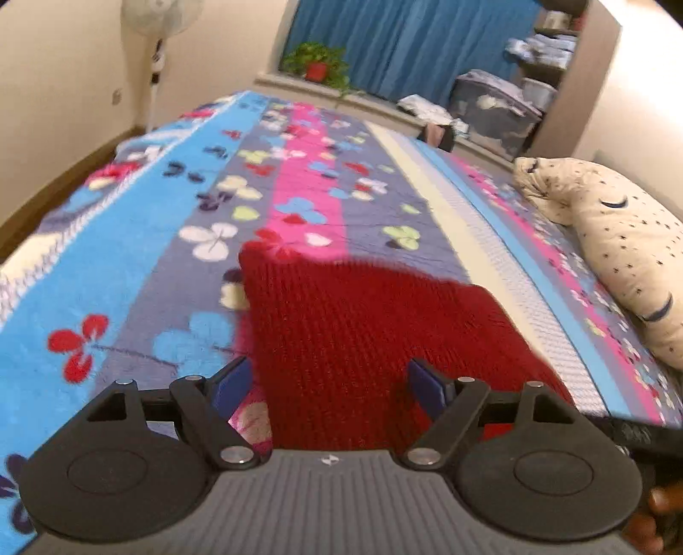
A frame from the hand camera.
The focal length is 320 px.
Input: How far does the spot at (205, 152) lie from the point of view of this shot (meters)? Digits only.
Output: 0.52
Input: How far away does the spot at (234, 68) sit from the point where this was shot (meters)? Digits only.
Output: 1.45
Input: Estimate depth: the spot at (112, 157). (in meters) Digits only.
Output: 1.37
Input: Taking 0.15 m as the threshold, is the spot at (103, 280) beyond it from the camera? Return a boolean.
Output: true
